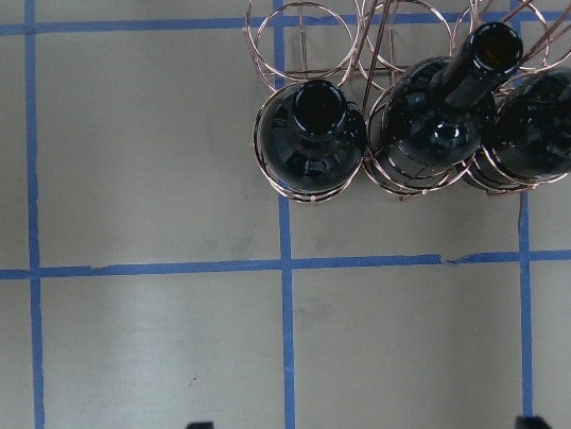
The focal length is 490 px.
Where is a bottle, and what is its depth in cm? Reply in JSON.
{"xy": [442, 104], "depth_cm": 29.5}
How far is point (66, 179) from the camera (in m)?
0.478
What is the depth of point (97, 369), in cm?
48.0
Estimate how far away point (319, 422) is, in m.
0.486
